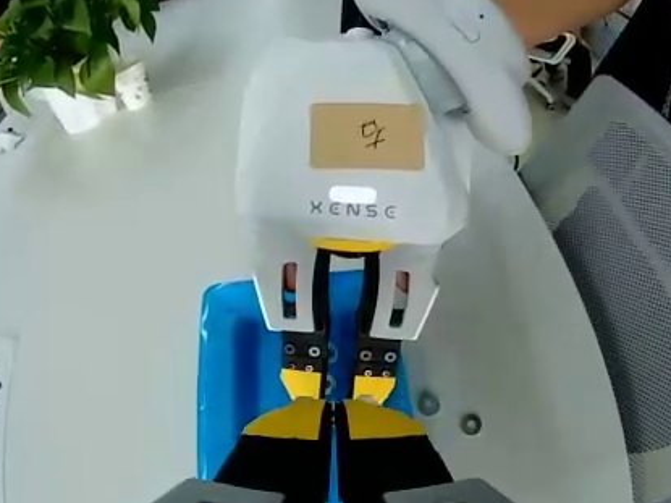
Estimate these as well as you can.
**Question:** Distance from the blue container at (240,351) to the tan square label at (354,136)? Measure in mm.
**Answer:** Just about 205 mm.

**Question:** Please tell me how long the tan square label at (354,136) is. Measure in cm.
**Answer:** Roughly 2.5 cm at its longest.

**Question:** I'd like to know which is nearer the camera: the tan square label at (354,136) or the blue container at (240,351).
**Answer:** The tan square label sits closer.

